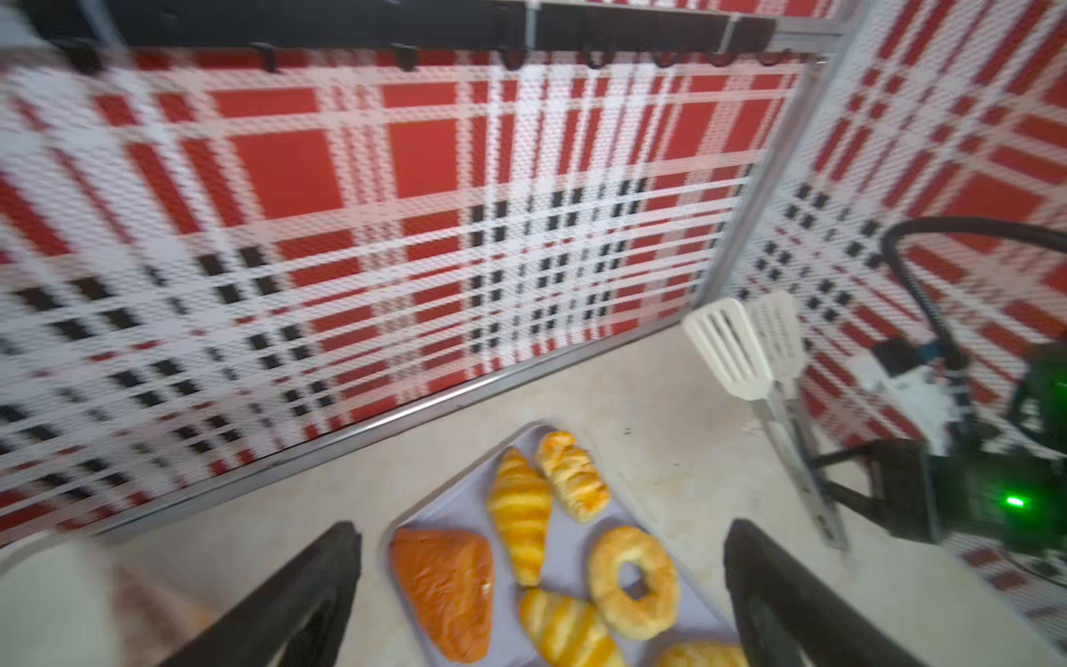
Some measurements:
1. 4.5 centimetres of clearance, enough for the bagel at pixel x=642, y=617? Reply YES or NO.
NO.
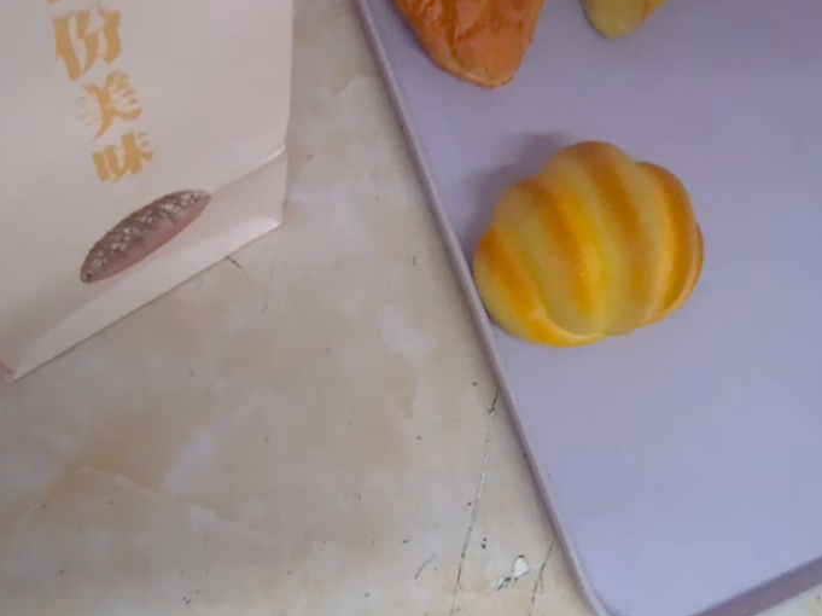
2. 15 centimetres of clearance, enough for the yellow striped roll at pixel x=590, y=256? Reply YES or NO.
YES.
